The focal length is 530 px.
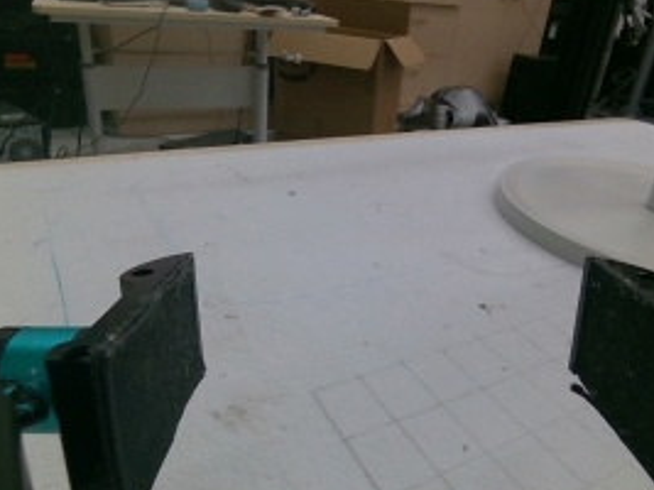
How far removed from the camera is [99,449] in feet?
0.219

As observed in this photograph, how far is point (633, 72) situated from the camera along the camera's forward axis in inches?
133.98

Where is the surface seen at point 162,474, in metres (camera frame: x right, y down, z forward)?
(-0.048, 0.067, 0.154)

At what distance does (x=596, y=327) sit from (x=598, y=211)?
26.7 centimetres

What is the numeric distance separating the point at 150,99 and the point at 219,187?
5.601ft

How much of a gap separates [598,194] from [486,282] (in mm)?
154

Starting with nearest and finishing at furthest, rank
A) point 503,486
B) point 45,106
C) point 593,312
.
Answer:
point 593,312, point 503,486, point 45,106

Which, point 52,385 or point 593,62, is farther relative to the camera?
point 593,62

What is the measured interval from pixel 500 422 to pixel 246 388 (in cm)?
9.0

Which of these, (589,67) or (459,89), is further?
(459,89)

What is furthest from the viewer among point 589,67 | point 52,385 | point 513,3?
point 513,3

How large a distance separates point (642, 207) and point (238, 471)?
1.036 ft

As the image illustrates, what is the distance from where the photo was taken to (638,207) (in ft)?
1.134

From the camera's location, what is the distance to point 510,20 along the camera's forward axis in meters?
3.176

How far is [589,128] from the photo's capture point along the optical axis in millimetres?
586

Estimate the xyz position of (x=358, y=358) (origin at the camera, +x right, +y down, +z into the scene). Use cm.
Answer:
(1.3, 4.5, 20.6)

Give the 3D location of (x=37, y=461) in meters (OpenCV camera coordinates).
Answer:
(-0.084, 0.063, 0.153)

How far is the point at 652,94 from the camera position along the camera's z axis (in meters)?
3.440

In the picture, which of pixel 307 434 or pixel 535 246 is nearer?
pixel 307 434

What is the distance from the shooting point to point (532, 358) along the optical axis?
0.213m

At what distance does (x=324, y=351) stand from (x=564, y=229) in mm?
174

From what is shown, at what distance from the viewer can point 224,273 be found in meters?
0.256

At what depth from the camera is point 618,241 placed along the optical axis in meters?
0.296
